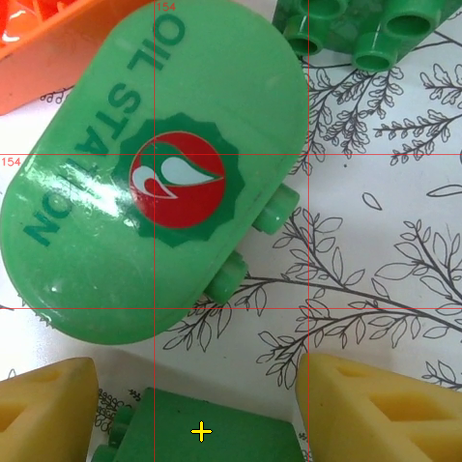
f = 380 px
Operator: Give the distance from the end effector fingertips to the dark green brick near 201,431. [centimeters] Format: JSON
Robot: {"value_cm": 1.3}
